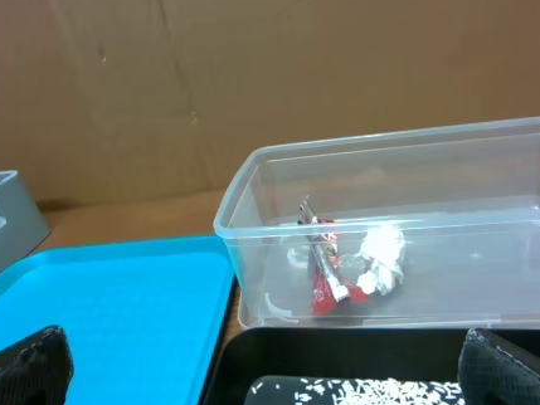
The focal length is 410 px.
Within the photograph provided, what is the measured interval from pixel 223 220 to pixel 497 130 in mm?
293

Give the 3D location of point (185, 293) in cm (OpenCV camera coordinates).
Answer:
(-8.7, 9.4, 41.9)

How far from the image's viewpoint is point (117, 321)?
398mm

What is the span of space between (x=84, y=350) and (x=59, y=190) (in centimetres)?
38.7

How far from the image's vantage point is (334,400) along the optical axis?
282 mm

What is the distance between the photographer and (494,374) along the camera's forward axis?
3.24 inches

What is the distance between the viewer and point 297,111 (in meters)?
0.589

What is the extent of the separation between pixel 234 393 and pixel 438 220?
18.6 centimetres

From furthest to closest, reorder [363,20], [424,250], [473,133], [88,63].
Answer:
[88,63] → [363,20] → [473,133] → [424,250]

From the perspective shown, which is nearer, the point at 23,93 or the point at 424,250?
the point at 424,250

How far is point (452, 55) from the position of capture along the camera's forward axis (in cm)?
54.3

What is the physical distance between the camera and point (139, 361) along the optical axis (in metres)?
0.345

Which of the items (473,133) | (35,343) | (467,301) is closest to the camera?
(35,343)

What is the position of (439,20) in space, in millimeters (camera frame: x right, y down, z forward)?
(218, -234, 524)

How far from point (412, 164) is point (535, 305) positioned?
0.183 meters

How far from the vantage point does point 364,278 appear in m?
0.316

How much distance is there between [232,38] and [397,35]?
0.714ft

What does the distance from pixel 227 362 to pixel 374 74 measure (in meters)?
0.433

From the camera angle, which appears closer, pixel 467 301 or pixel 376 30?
pixel 467 301

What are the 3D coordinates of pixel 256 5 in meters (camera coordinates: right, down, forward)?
(-0.018, -0.255, 0.524)

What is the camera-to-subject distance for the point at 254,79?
57.0cm

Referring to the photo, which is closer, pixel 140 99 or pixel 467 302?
pixel 467 302

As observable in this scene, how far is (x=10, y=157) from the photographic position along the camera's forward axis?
65.0 centimetres
